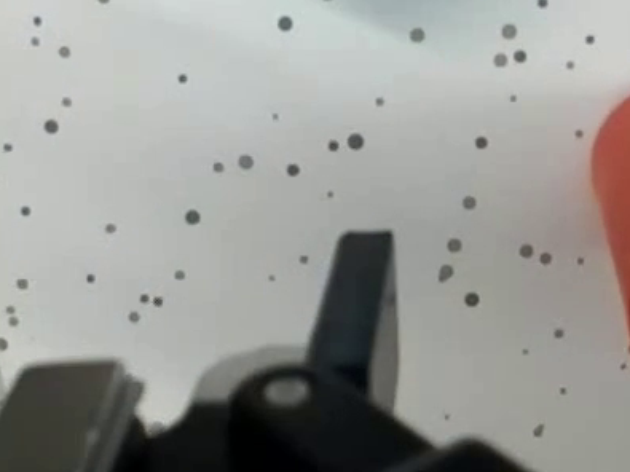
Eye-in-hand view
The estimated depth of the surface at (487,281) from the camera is 24.5 cm.
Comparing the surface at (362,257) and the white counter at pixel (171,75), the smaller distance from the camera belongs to the surface at (362,257).
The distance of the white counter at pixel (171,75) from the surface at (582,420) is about 11.2 cm.
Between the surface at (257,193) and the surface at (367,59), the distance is 3.7 cm.
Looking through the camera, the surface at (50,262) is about 26.3 cm away.
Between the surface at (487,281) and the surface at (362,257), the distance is 10.4 cm.
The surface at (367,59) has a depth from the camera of 23.8 cm.
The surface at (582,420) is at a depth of 24.8 cm.
